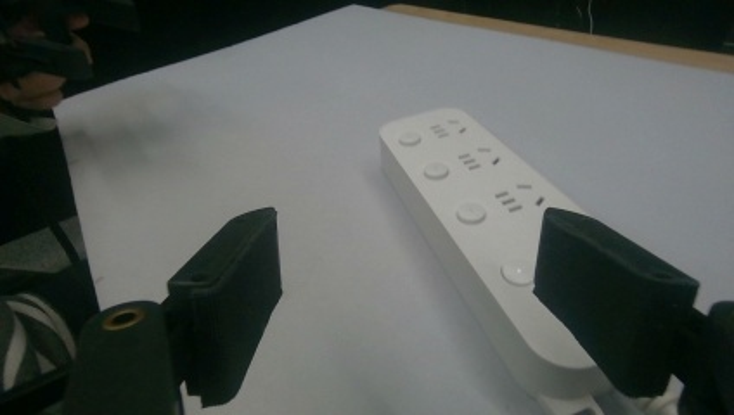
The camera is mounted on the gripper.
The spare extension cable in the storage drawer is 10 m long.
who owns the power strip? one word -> Unknown
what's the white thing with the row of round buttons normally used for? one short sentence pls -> It's used to power several electrical devices from a single wall outlet.
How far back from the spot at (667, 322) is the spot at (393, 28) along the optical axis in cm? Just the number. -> 50.4
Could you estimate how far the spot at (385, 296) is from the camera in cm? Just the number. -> 20.1
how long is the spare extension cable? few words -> 10 m long
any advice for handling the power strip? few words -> Grip the sides, keep it dry.
